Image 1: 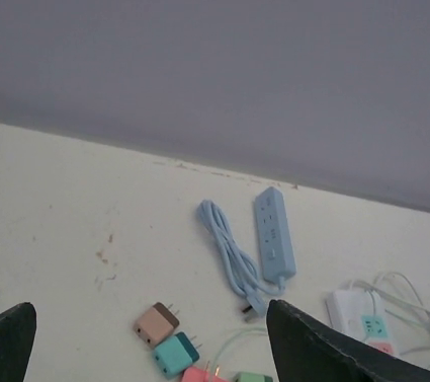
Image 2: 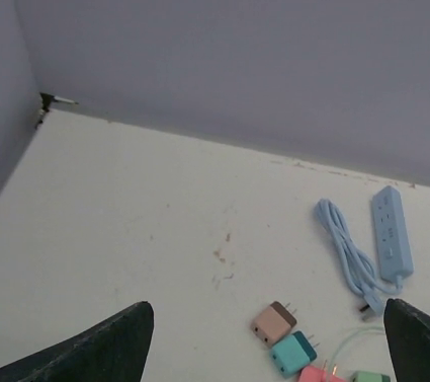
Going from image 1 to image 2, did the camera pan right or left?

left

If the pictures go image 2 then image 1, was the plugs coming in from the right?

yes

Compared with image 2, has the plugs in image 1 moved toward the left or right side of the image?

left

